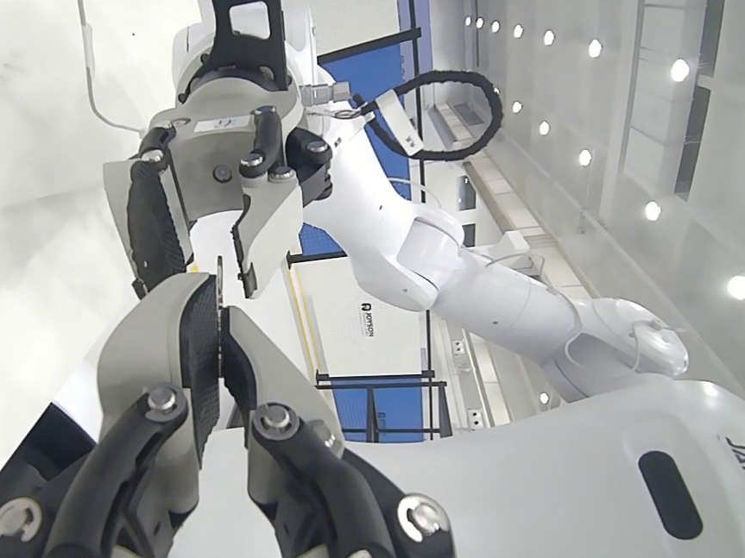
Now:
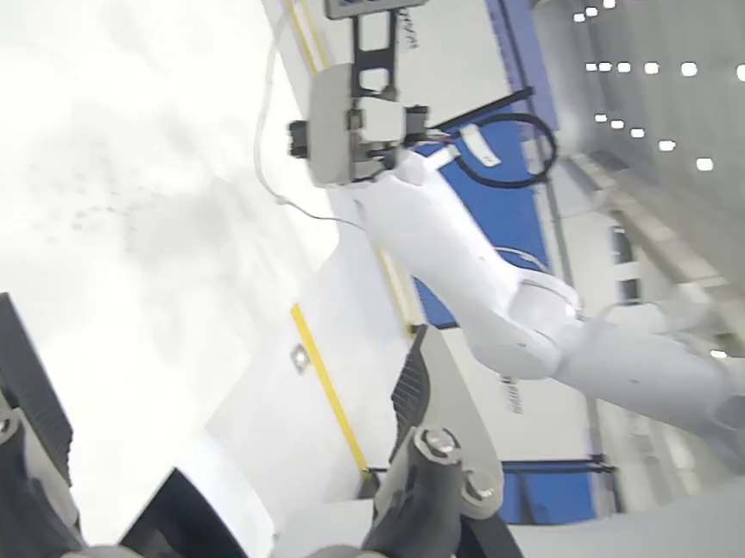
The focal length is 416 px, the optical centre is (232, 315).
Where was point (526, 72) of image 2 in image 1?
[415, 13]
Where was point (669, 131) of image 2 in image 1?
[521, 94]
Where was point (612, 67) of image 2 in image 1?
[486, 25]
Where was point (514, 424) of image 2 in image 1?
[367, 346]
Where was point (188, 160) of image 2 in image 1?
[59, 29]
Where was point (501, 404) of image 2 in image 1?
[358, 329]
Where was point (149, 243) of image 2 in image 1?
[4, 132]
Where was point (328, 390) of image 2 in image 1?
hidden
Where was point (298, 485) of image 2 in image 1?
hidden
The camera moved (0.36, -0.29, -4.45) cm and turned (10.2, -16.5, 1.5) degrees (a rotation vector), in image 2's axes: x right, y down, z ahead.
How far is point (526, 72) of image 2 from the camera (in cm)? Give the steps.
Same point in image 1: (415, 13)
Lens distortion: too large to triangulate
Depth ≈ 231.0 cm
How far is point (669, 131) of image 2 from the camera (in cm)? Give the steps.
Same point in image 1: (521, 94)
Lens distortion: too large to triangulate
Depth ≈ 426.7 cm
